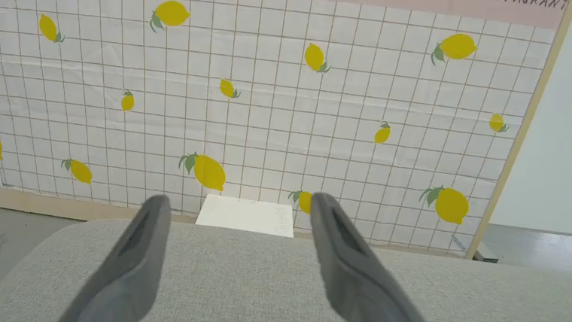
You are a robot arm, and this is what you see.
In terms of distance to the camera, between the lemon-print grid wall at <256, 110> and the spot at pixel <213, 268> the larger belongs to the lemon-print grid wall at <256, 110>.
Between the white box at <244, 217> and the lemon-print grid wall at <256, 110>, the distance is 25 centimeters.
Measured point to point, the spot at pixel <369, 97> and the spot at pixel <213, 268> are 61 centimeters apart.
